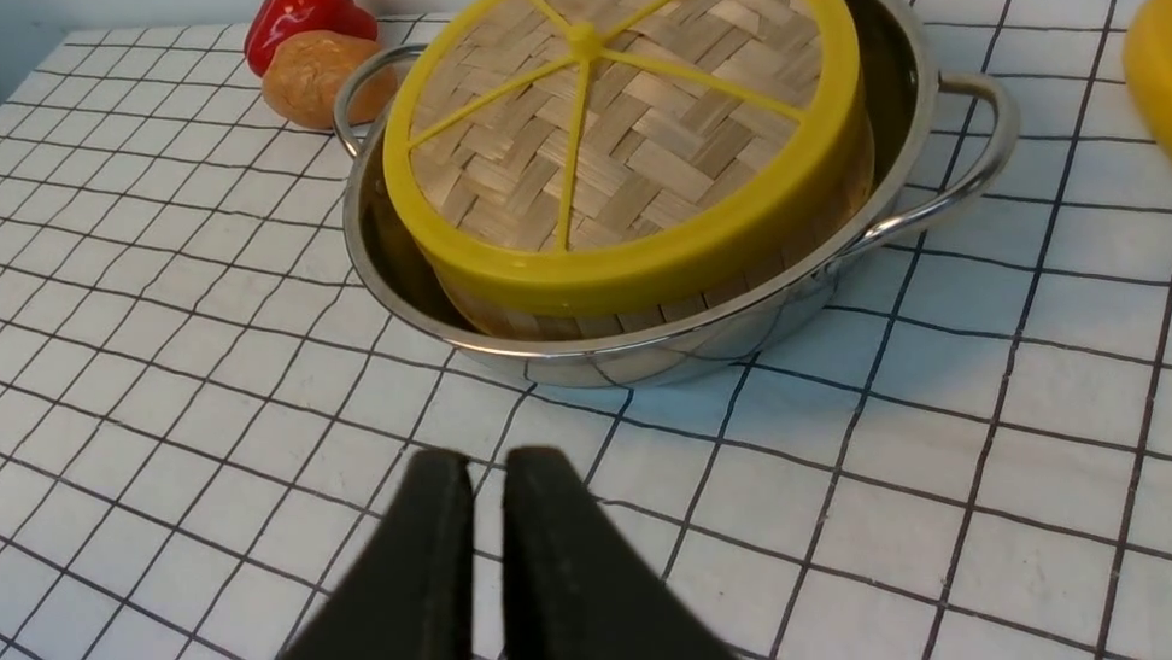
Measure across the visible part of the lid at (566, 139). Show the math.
True size ≈ 21.7 cm
Edge pixels: (390, 190), (856, 56)
Apparent size = sqrt((856 - 390)^2 + (190 - 56)^2) = 485 px
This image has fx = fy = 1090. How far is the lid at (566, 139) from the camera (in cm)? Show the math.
Distance = focal length * true size / apparent size = 1090 * 21.7 / 485 = 48.8 cm
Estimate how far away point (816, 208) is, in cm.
44.9
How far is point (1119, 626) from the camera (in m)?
0.360
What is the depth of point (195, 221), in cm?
75.7
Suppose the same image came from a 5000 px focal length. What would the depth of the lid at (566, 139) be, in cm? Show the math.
Distance = focal length * true size / apparent size = 5000 * 21.7 / 485 = 223.7 cm
